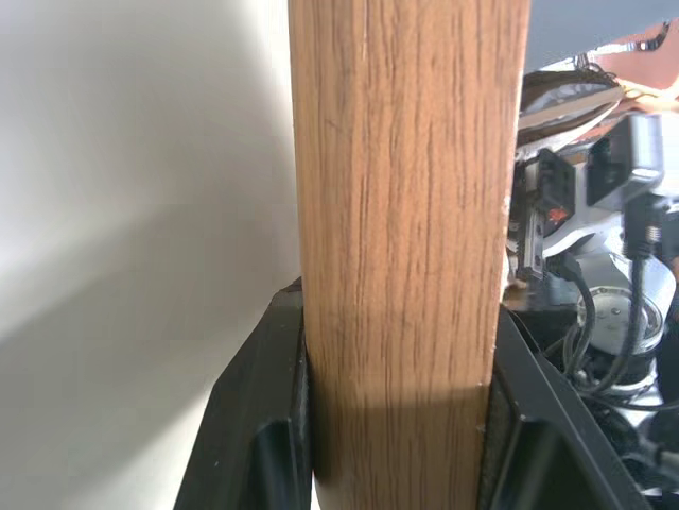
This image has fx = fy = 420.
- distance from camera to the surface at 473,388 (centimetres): 6
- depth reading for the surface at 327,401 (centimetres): 6
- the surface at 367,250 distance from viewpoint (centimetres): 6
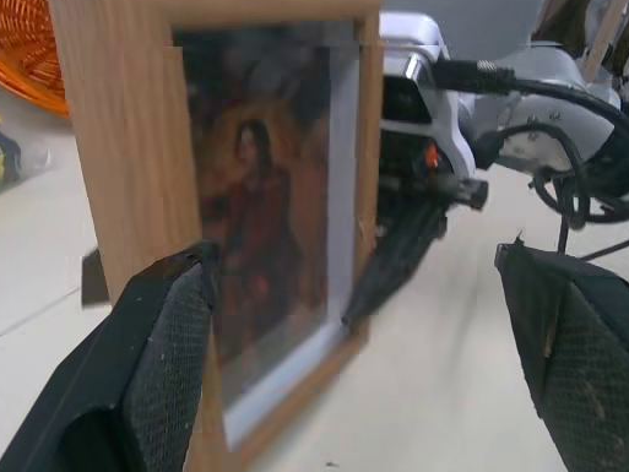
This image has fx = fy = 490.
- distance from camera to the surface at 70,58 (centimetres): 12
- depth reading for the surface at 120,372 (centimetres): 6
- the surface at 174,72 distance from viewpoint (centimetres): 11
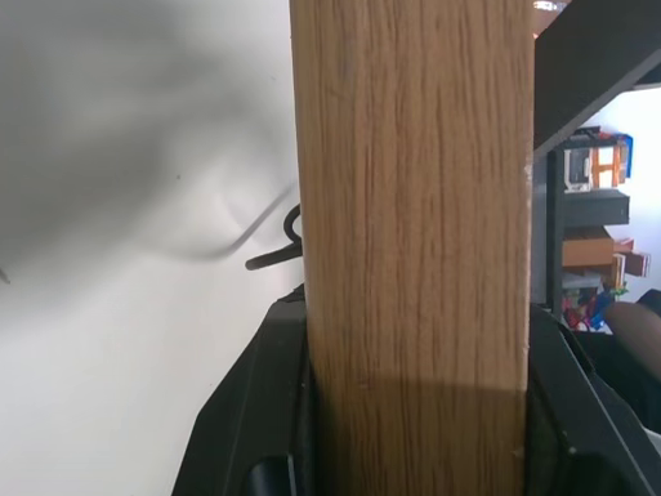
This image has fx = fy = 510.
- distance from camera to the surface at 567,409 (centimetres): 6
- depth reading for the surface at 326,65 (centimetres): 6
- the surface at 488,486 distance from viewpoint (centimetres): 6
